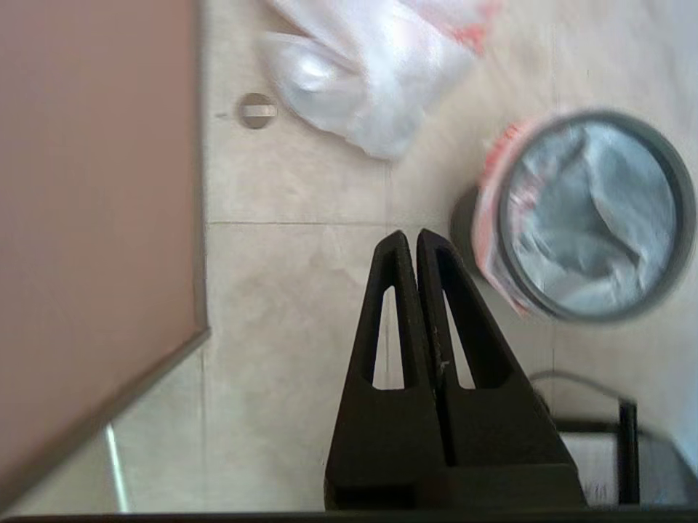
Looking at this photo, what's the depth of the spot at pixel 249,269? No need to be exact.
79 cm
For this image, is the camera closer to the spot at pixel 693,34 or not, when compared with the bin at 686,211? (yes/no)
no
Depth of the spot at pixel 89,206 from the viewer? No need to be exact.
38 cm
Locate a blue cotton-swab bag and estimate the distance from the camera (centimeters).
I don't see the blue cotton-swab bag anywhere in the frame.
